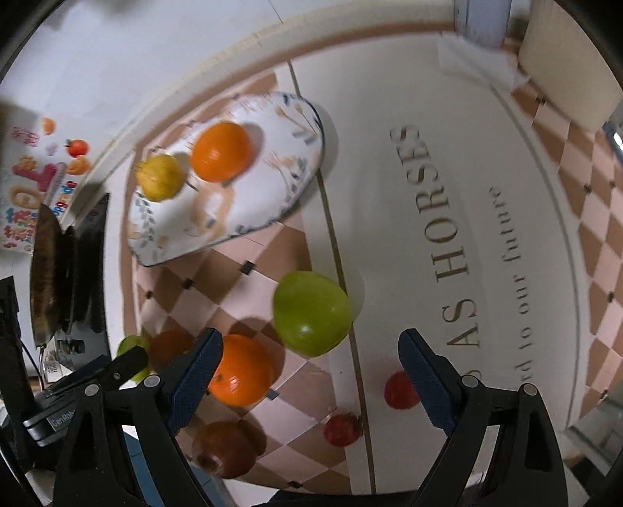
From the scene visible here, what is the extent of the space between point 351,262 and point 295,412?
0.143 m

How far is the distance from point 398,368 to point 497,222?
0.481ft

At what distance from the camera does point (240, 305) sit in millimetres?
219

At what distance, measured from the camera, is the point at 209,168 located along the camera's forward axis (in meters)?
0.195

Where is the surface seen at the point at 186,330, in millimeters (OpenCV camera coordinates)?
(-140, 73, 239)

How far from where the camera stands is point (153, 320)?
261 mm

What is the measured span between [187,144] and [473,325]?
0.359 meters

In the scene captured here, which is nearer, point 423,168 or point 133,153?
point 423,168

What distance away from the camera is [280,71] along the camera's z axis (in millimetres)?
244

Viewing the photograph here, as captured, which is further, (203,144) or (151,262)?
(151,262)

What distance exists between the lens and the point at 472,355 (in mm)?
151

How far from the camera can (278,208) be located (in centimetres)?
19.4

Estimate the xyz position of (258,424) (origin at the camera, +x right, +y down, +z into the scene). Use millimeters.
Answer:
(-53, 160, 200)

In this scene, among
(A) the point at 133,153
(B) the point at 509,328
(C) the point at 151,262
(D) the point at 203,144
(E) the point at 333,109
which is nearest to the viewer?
(B) the point at 509,328

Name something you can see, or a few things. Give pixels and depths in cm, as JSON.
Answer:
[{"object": "orange", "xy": [240, 371], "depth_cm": 16.4}]

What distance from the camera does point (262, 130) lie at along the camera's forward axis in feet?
0.740

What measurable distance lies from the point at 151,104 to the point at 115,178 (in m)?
0.186

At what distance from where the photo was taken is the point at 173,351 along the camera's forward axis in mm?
203
